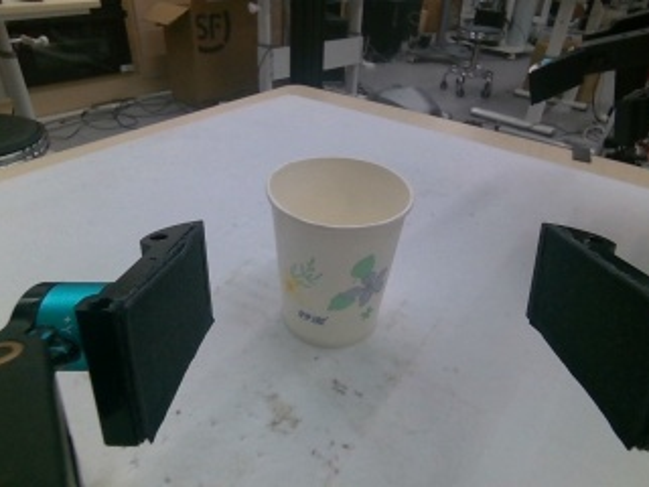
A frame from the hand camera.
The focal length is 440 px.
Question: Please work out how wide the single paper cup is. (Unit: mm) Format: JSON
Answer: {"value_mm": 57}

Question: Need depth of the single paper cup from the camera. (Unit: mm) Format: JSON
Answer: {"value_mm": 194}

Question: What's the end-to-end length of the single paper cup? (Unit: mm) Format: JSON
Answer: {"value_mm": 100}

